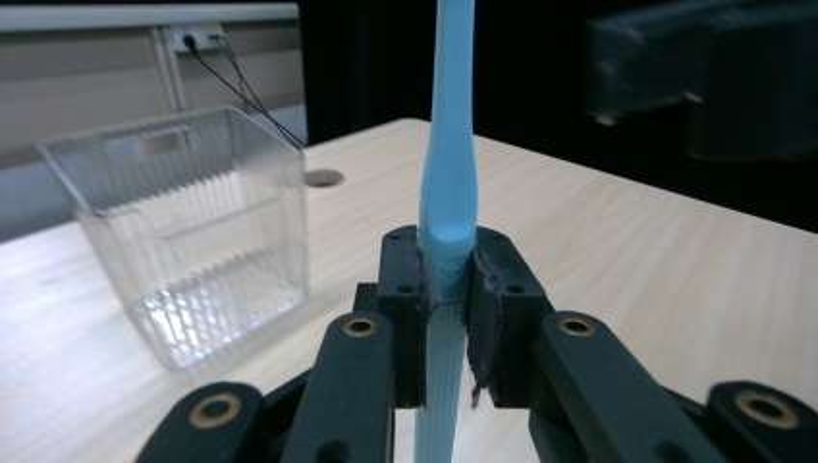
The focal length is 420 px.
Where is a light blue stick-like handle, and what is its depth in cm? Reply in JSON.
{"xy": [446, 232], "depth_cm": 8.8}
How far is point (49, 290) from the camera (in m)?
0.29
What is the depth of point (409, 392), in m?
0.08
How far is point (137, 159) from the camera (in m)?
0.26
